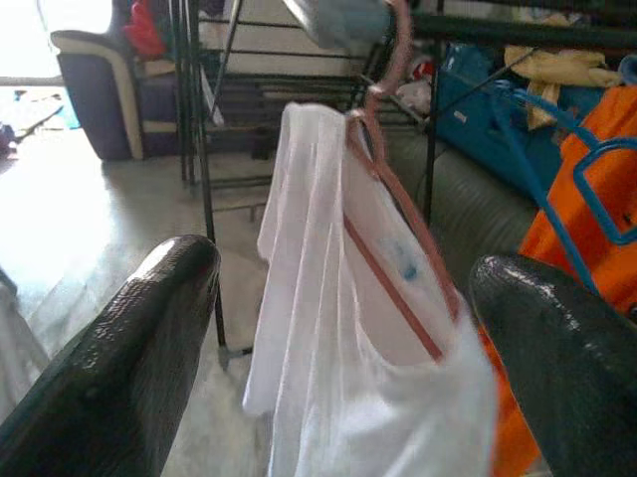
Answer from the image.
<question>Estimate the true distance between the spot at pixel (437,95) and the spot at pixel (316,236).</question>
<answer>In the real scene, the spot at pixel (437,95) and the spot at pixel (316,236) are separated by 75.2 cm, point to point.</answer>
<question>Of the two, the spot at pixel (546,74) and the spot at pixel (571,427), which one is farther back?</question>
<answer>As for the spot at pixel (546,74) and the spot at pixel (571,427), the farther away is the spot at pixel (546,74).</answer>
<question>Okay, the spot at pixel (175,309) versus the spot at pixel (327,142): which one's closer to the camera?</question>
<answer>Checking the spot at pixel (175,309) against the spot at pixel (327,142), the one with less depth is the spot at pixel (175,309).</answer>
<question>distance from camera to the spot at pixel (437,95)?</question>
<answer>Seen from the camera, the spot at pixel (437,95) lies at a depth of 95.7 cm.</answer>
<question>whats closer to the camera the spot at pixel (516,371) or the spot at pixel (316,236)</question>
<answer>Of the spot at pixel (516,371) and the spot at pixel (316,236), the camera is closer to the spot at pixel (516,371).</answer>
